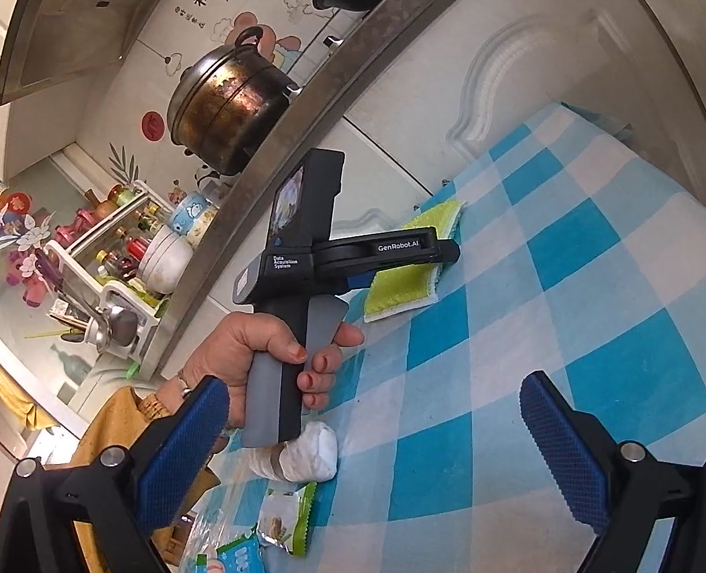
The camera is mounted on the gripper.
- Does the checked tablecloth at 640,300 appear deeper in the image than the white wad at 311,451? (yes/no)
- No.
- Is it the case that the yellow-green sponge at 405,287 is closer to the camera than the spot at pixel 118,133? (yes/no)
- Yes.
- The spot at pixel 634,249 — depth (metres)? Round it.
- Maybe 0.15 m.
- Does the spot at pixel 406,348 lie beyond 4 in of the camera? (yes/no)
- Yes.
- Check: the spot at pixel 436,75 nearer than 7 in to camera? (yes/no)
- No.
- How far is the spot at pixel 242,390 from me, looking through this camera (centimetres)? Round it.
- Approximately 24 cm.
